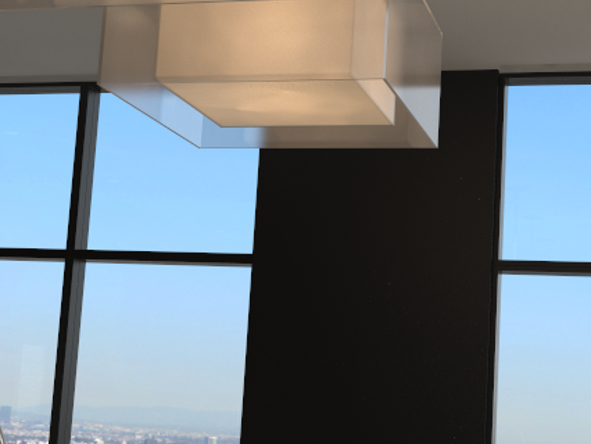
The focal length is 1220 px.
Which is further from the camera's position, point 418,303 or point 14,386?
point 14,386

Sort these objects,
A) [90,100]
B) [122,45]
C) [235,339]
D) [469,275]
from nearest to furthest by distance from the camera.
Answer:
[122,45], [469,275], [235,339], [90,100]

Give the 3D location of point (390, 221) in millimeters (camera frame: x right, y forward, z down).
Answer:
(345, 4464, -3)

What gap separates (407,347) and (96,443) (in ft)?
4.26

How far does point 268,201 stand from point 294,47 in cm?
246

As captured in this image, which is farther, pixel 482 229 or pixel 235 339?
pixel 235 339

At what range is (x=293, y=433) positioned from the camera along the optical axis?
4.43 m

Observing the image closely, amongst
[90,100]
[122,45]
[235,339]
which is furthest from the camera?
[90,100]

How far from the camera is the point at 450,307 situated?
435 cm

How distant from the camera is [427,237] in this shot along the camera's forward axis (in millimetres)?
4415

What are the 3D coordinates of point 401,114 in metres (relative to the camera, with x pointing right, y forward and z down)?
(0.23, 2.65, -0.23)

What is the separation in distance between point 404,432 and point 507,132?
1.15 meters

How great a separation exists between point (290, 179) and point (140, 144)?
0.69m

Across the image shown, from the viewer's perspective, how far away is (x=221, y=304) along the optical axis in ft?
15.4

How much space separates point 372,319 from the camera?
14.5 feet

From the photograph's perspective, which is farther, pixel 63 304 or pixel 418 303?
pixel 63 304

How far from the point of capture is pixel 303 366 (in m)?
4.46

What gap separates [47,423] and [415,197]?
1.71 meters

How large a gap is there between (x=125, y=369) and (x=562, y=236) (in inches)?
68.5

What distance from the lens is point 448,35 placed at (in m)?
4.09

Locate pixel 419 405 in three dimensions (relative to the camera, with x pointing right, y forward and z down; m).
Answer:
(0.44, 4.32, 0.65)

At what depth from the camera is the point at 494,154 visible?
4397 mm

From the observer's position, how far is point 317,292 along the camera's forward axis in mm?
4496
